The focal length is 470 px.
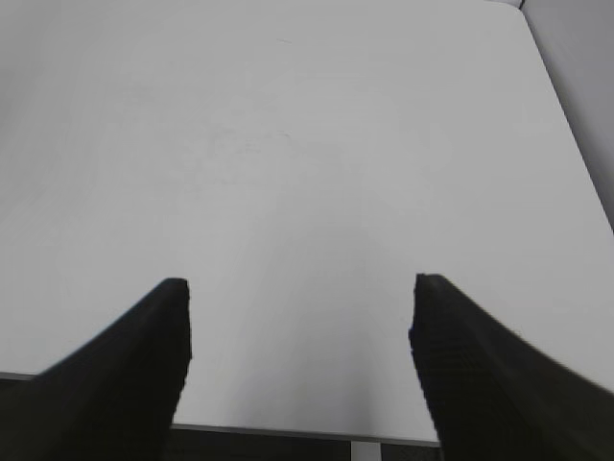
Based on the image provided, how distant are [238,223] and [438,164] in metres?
0.214

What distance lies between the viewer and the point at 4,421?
0.212ft

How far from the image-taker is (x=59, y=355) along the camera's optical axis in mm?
334

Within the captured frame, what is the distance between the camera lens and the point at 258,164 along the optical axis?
0.459 m

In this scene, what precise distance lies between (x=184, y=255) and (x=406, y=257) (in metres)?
0.189

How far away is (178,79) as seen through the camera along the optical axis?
1.718 feet

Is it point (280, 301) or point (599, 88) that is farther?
point (599, 88)

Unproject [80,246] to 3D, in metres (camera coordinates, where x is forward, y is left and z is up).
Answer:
(0.388, 0.187, -0.027)

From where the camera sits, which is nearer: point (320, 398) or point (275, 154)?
point (320, 398)

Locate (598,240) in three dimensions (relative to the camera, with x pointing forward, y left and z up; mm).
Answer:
(440, -268, -26)

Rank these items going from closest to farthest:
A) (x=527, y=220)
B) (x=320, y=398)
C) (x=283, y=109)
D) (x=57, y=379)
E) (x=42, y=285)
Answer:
(x=57, y=379), (x=320, y=398), (x=42, y=285), (x=527, y=220), (x=283, y=109)

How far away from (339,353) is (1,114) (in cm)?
39.9

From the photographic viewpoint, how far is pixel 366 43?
59.9 centimetres

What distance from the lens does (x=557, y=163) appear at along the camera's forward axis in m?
0.497

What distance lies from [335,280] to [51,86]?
36.4cm

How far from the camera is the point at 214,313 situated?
14.30 inches

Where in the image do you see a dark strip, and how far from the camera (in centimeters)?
(289,447), 33.2 centimeters

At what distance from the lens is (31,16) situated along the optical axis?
56.7 centimetres
